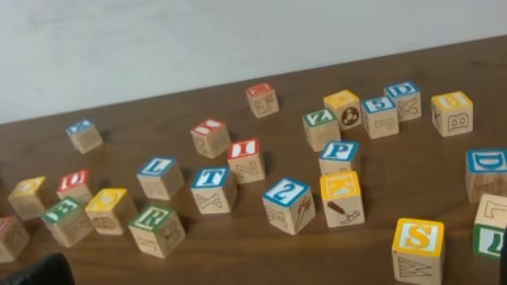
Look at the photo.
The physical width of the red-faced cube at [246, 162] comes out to 3.1 cm.
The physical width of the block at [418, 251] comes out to 3.1 cm.
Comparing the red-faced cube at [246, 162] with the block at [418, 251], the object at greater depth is the red-faced cube.
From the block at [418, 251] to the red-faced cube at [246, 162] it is 18.7 cm.
